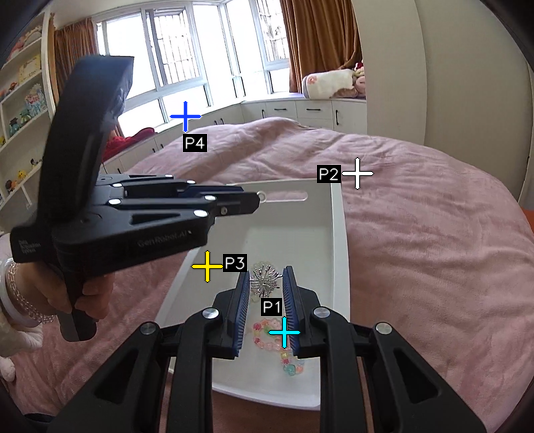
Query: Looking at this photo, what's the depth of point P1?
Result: Looks like 22.9 cm.
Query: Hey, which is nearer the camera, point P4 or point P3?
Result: The nearer one is point P3.
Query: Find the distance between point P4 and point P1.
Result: That's roughly 239.9 cm.
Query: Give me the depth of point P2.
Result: The camera is 46.8 cm from point P2.
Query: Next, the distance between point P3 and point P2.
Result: Estimated: 41.2 cm.
